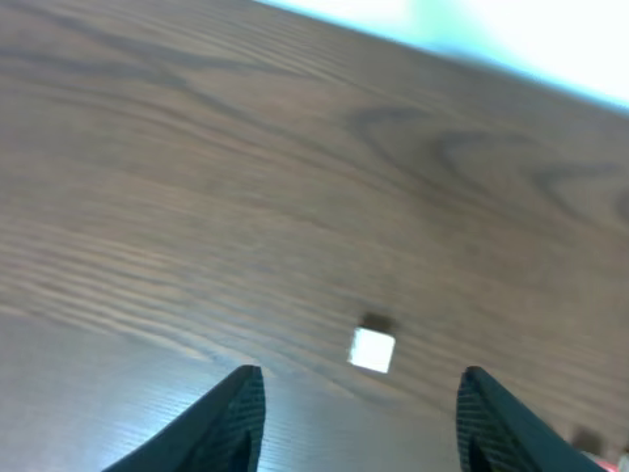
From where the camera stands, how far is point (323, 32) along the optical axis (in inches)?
17.38

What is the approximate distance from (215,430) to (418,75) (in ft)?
1.420

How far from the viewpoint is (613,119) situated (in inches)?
16.81

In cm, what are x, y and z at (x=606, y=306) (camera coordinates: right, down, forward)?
(28.8, 7.0, 39.2)

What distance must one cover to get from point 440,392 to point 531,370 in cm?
9.0

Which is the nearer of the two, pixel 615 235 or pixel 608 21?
pixel 608 21

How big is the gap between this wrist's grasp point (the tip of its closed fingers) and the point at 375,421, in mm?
313

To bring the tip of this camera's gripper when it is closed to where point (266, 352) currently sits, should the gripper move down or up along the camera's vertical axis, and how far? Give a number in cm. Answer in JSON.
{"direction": "down", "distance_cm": 7.0}

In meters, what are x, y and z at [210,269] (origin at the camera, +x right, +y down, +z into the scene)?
(-0.093, 0.030, 0.398)

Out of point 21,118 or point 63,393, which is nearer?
point 63,393

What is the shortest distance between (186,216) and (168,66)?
0.504 feet

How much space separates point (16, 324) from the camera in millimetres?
390

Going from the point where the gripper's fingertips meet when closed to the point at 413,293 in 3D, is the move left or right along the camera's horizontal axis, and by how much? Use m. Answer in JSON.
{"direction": "right", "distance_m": 0.085}

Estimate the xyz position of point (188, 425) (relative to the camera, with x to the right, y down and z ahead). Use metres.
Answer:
(-0.019, 0.029, 0.067)

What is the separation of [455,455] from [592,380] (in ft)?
0.498

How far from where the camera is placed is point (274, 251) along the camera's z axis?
0.401 m

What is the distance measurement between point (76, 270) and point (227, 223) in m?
0.137

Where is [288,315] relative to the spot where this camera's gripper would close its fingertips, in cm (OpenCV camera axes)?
(-3.1, 3.8, 29.6)

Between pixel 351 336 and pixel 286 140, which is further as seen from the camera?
pixel 286 140

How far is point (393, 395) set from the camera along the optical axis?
379 mm

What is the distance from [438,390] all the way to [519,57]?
1.152 feet

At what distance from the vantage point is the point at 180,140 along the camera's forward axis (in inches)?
16.50

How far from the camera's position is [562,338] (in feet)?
1.269

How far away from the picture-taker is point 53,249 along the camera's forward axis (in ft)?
1.316

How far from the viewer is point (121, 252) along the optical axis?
1.315 feet
